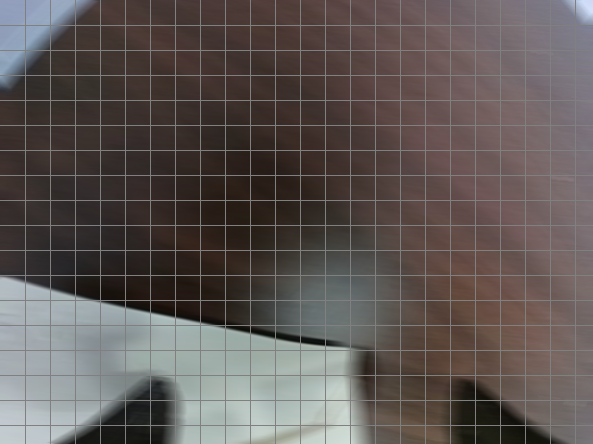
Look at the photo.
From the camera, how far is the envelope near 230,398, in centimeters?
10.7 cm.
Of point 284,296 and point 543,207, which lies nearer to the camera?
Point 284,296.
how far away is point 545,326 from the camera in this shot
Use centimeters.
15.3 cm.
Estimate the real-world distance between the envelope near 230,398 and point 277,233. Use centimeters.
6.3 cm.
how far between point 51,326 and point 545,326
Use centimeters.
23.4 cm.
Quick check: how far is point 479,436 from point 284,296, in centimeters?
8.0 cm.
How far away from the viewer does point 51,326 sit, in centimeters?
8.9 cm.
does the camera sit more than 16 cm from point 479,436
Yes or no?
No.
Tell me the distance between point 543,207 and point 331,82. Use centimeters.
14.4 cm.
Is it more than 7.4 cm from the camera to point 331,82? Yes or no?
Yes.
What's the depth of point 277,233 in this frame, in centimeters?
12.5 cm.
